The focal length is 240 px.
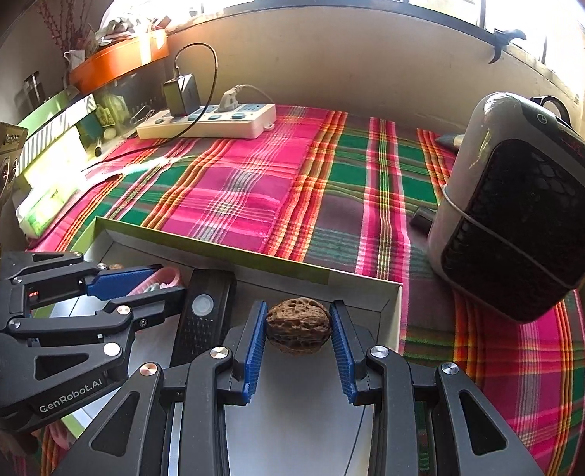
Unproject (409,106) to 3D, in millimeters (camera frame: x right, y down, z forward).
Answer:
(209, -237, 344)

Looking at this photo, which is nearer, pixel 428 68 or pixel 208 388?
pixel 208 388

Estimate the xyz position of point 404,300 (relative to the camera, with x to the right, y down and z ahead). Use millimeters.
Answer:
(73, 40, 139)

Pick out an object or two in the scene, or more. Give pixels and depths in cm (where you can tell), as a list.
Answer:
- black remote (201, 317): 11.4 cm
- grey heater (522, 203)

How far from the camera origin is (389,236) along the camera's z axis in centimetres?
17.0

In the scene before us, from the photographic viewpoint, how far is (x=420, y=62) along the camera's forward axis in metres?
0.276

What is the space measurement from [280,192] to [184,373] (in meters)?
0.170

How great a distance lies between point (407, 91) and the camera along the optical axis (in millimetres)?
327

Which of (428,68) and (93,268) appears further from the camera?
(428,68)

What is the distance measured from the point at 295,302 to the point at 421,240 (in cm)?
12.0

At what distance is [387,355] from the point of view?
0.073m

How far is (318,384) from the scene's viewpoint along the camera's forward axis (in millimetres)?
109

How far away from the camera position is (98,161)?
0.326 meters

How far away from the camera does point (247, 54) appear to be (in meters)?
0.372

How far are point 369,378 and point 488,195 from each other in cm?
10.0

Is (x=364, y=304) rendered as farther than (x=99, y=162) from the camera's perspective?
No

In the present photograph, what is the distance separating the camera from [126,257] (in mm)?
170

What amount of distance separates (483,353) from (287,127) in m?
0.334
